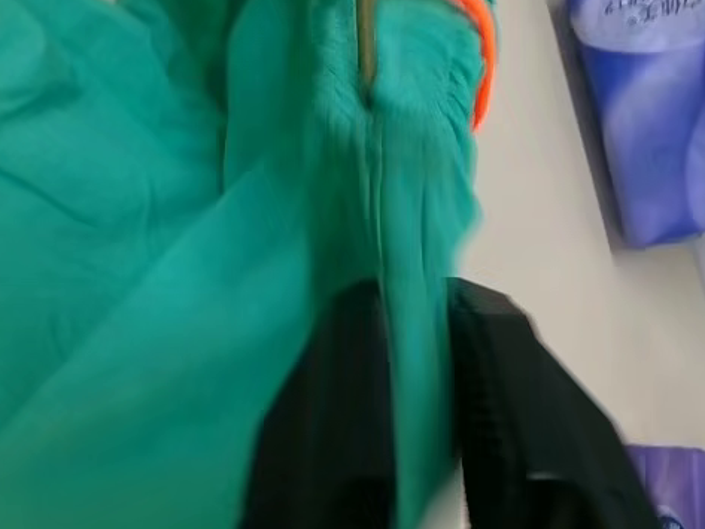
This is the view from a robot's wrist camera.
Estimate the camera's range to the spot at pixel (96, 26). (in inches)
Around 7.5 inches.
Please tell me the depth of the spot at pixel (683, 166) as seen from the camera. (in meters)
Around 0.456 meters.
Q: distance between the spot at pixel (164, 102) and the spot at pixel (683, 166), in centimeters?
Around 41.1 centimeters.
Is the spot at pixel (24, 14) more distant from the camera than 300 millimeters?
No.
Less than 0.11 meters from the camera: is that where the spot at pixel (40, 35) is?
No.
